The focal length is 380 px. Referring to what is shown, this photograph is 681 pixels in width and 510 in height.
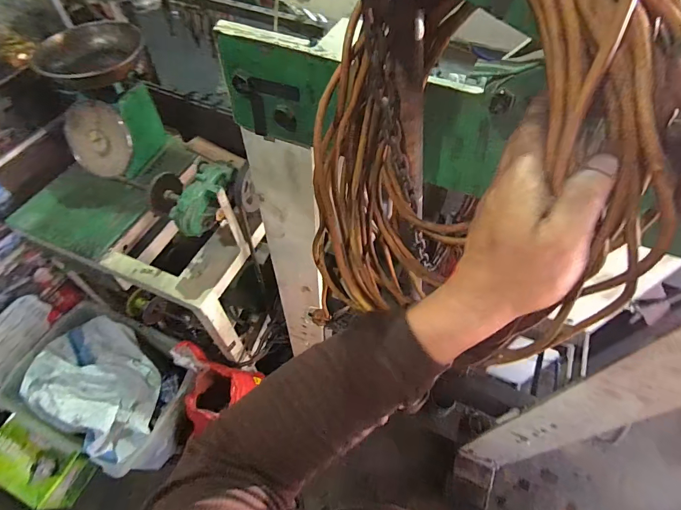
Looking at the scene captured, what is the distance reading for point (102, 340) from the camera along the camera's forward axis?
3.800 feet

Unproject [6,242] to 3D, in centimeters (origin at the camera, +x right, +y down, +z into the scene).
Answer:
(-87.8, -3.3, 97.9)

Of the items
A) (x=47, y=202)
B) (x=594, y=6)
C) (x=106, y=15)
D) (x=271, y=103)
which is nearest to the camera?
(x=594, y=6)

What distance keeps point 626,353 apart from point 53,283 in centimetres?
142.3

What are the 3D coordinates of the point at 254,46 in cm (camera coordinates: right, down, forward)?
(-9.4, -22.7, 41.4)

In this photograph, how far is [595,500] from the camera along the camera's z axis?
1254 millimetres

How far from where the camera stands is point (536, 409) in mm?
797

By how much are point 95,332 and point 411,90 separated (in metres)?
1.235

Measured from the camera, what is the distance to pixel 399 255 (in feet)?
1.631

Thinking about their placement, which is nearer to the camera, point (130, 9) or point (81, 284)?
point (130, 9)

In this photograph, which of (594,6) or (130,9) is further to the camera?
(130,9)

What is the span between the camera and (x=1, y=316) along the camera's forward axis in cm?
101.7

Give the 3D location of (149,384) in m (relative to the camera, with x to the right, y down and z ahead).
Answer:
(-0.562, 0.381, 1.093)

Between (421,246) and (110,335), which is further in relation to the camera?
(110,335)

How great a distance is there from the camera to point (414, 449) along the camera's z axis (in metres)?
1.245

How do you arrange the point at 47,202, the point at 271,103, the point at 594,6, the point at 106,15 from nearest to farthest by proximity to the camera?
the point at 594,6 → the point at 271,103 → the point at 47,202 → the point at 106,15

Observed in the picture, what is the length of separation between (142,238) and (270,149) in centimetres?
61.9

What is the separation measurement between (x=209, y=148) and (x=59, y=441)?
94.9 cm

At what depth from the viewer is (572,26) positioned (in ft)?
0.737

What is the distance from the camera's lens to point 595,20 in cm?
21.7

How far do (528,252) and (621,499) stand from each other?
4.946 feet

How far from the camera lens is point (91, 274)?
1.159m

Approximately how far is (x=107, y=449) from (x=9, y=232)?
0.644m
